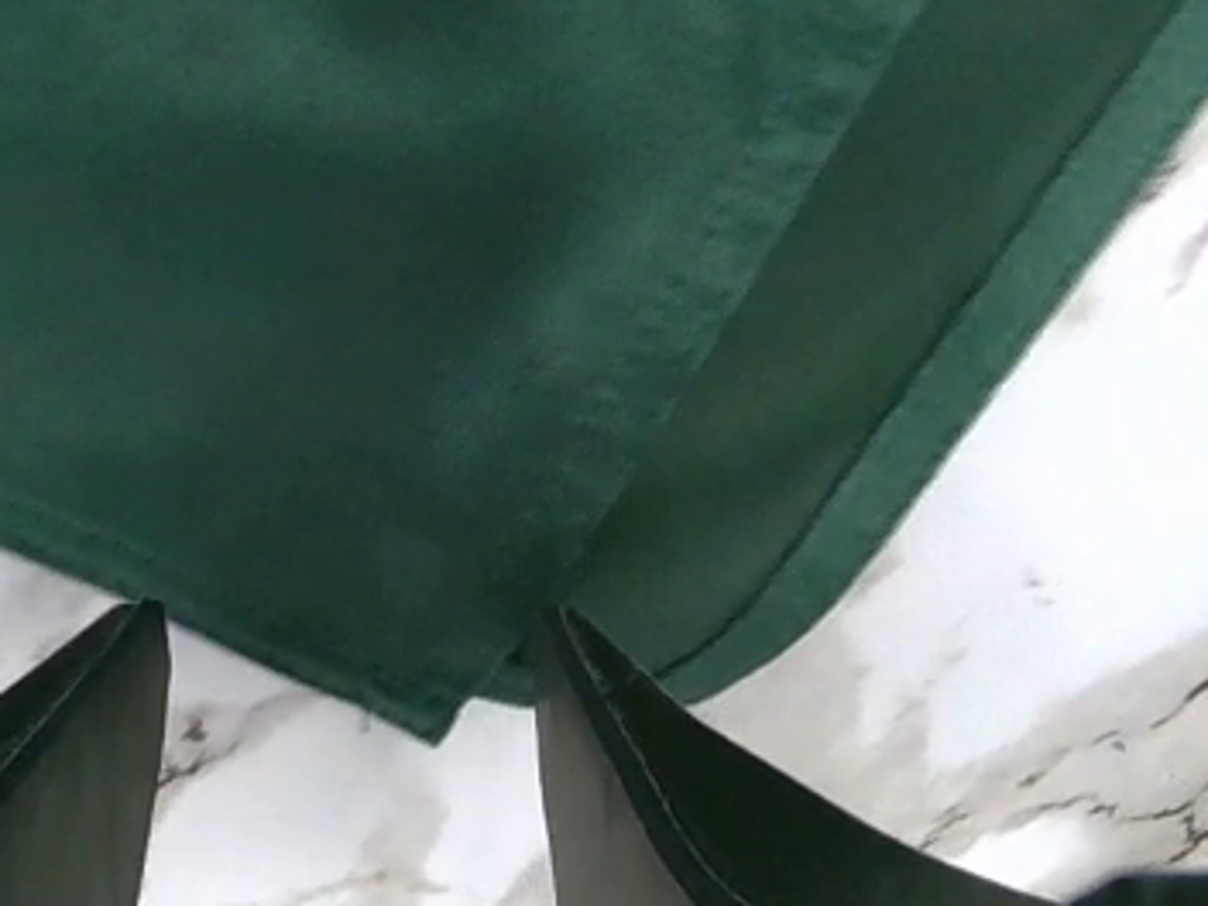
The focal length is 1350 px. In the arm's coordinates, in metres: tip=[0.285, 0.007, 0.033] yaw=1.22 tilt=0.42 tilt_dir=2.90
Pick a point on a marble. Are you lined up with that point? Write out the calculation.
Marble: pixel (1171, 626)
Going straight down, the gripper lands at: (362, 558)
Gap right in the picture ~ 0.103 m
Gap up in the picture ~ -0.011 m
Picture right, in the arm's axes = (cos(yaw), sin(yaw)) = (cos(1.22), sin(1.22)) = (0.344, 0.939)
Picture up, in the arm's axes = (-sin(yaw), cos(yaw)) = (-0.939, 0.344)
Move = gap right * picture right + gap up * picture up = 0.103 * (0.344, 0.939) + (-0.011) * (-0.939, 0.344) = (0.046, 0.093) m
Target = tip + move = (0.285, 0.007) + (0.046, 0.093) = (0.331, 0.100) m
Distance to move = sqrt(0.046**2 + 0.093**2) = 0.104 m
Lined up (within 0.02 m)? 0.104 >= 0.02, so no
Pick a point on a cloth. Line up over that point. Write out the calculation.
Cloth: pixel (379, 145)
Going straight down, the gripper lands at: (362, 558)
Gap right in the picture ~ 0.003 m
Gap up in the picture ~ 0.051 m
Picture right, in the arm's axes = (cos(yaw), sin(yaw)) = (cos(1.22), sin(1.22)) = (0.344, 0.939)
Picture up, in the arm's axes = (-sin(yaw), cos(yaw)) = (-0.939, 0.344)
Move = gap right * picture right + gap up * picture up = 0.003 * (0.344, 0.939) + 0.051 * (-0.939, 0.344) = (-0.047, 0.020) m
Target = tip + move = (0.285, 0.007) + (-0.047, 0.020) = (0.238, 0.027) m
Distance to move = sqrt((-0.047)**2 + 0.020**2) = 0.051 m
Lined up before moving (within 0.02 m)? 0.051 >= 0.02, so no
